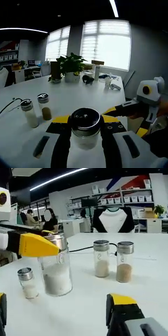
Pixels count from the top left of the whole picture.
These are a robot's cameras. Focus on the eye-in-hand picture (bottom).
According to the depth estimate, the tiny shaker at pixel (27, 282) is 11.1 inches from the camera.
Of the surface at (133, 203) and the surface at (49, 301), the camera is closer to the surface at (49, 301).
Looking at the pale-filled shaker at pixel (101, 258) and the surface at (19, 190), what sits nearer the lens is the pale-filled shaker at pixel (101, 258).
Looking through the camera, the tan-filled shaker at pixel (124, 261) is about 13.4 inches away.
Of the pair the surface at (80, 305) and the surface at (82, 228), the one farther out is the surface at (82, 228).
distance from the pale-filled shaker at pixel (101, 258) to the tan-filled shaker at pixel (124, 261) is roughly 3.1 inches
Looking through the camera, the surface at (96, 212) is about 50.8 inches away.
